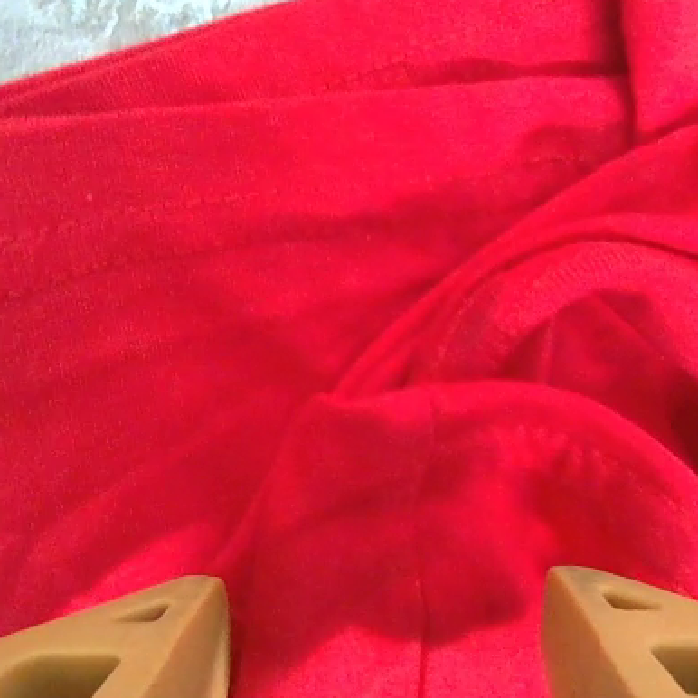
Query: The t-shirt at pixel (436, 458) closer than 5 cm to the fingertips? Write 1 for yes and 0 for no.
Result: 1
